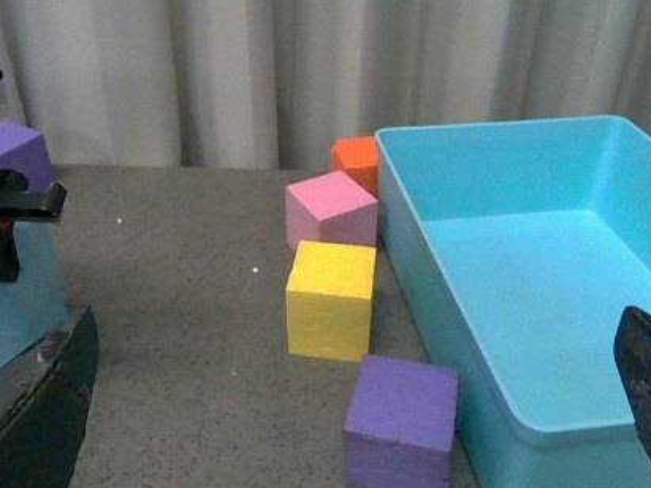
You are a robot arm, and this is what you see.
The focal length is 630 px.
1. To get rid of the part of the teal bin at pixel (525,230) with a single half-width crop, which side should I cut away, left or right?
right
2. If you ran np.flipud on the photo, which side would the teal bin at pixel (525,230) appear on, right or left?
right
